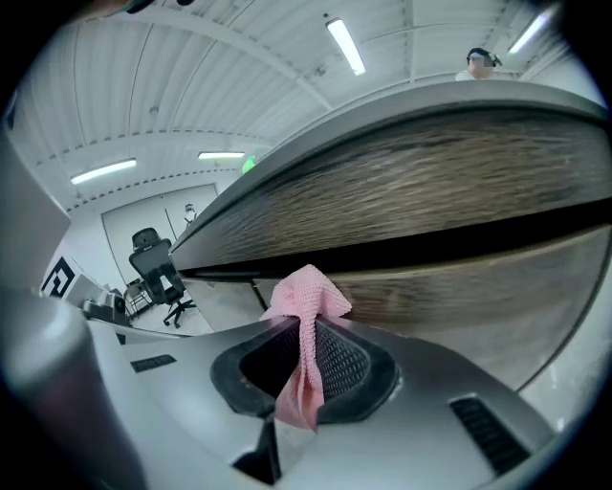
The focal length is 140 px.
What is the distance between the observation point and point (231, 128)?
7.918ft

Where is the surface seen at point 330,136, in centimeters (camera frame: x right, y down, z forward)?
(1.2, -5.5, 6.3)

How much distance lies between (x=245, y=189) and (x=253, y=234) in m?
0.037

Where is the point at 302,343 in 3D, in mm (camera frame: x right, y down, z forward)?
(-3, 72, 95)

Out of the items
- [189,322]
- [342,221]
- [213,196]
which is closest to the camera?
[342,221]

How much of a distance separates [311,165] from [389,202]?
1.79 inches

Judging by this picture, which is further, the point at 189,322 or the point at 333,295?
the point at 189,322

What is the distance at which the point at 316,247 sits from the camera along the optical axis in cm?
9.2

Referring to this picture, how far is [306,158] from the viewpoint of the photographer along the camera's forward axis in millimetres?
73

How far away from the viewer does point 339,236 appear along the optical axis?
0.082 meters

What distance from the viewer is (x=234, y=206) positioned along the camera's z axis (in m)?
0.115

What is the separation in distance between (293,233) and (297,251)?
0.041ft

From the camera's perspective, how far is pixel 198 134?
201.3cm

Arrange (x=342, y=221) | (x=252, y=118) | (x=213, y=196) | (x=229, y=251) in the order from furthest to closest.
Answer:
(x=213, y=196), (x=252, y=118), (x=229, y=251), (x=342, y=221)

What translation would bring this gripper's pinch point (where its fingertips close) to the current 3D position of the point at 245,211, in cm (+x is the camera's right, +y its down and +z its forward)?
(-4.2, -8.0, 0.4)

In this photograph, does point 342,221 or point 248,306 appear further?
point 248,306

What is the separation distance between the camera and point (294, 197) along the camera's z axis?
86mm

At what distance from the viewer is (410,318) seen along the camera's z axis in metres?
0.083

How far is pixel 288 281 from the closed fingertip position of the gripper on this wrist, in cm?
2.6

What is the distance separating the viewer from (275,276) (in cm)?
13.6

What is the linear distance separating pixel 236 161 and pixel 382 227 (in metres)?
5.224

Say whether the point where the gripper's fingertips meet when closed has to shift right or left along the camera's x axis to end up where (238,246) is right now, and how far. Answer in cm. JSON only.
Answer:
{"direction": "left", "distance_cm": 5.8}

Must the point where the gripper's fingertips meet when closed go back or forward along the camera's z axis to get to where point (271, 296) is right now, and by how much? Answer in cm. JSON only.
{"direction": "forward", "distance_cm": 4.1}

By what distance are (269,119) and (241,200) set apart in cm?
379.7

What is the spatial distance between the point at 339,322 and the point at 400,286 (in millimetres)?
45

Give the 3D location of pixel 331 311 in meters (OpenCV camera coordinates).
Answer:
(0.020, 0.053, 0.108)

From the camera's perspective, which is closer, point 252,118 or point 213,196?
point 252,118
